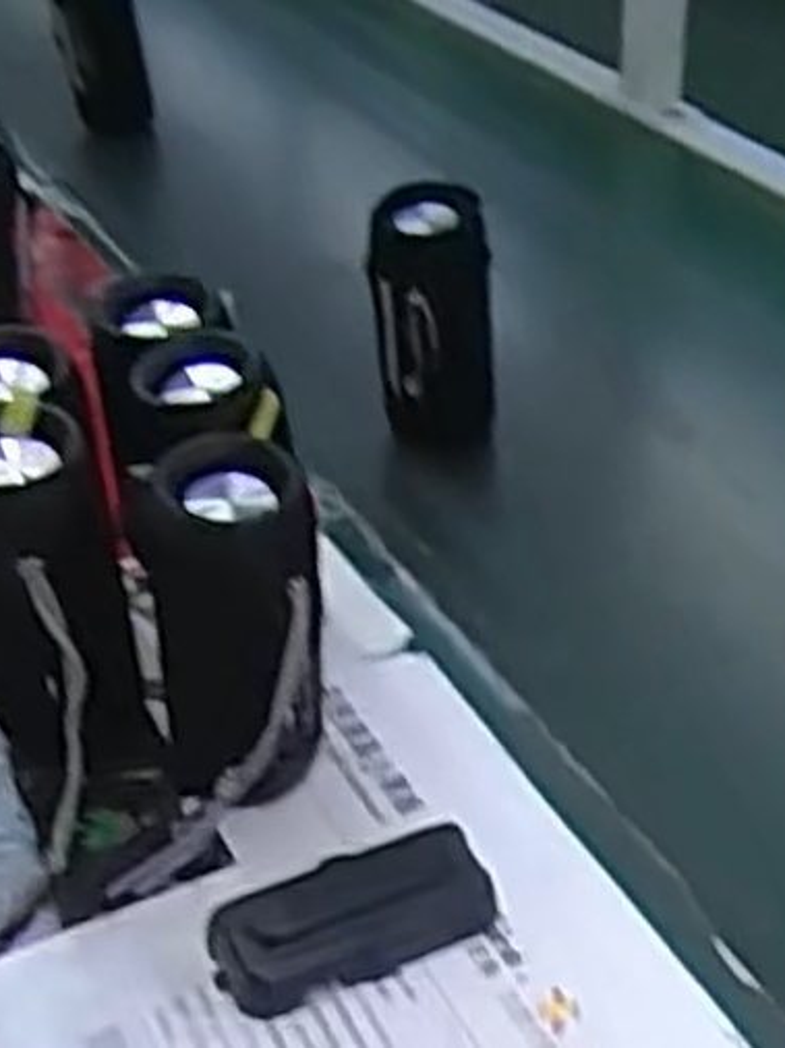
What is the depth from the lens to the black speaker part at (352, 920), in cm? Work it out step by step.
Opposite edges: (215, 975), (488, 871)
True size across the view ≈ 11.2 cm
Size in pixels = sqrt((488 - 215)^2 + (975 - 871)^2) = 292 px
Focal length ≈ 1550 px
Distance = focal length * true size / size in pixels = 1550 * 11.2 / 292 = 59.5 cm
